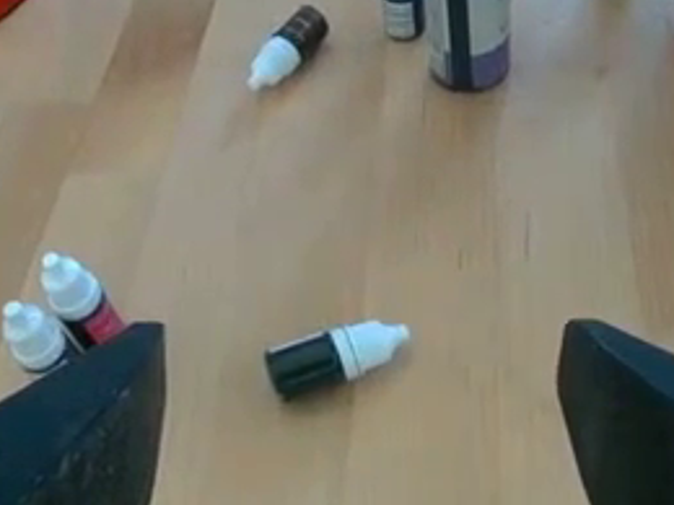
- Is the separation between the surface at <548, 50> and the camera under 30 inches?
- yes
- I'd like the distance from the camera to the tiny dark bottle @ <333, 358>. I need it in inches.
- 11.0 inches
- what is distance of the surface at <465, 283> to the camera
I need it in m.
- 0.308 metres
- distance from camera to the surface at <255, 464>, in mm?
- 275 millimetres
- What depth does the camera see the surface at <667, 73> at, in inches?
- 14.1 inches
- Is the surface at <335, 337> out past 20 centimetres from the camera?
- yes
